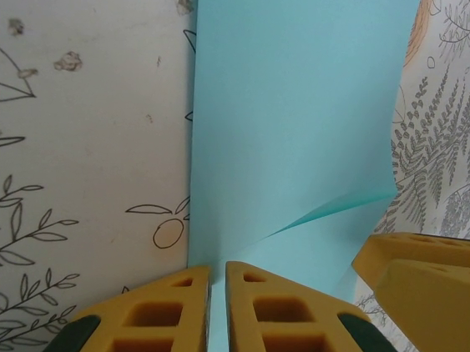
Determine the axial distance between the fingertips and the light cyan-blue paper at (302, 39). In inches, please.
1.0 in.
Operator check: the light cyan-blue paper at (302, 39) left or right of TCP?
Right.
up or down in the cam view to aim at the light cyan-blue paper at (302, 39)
Up.
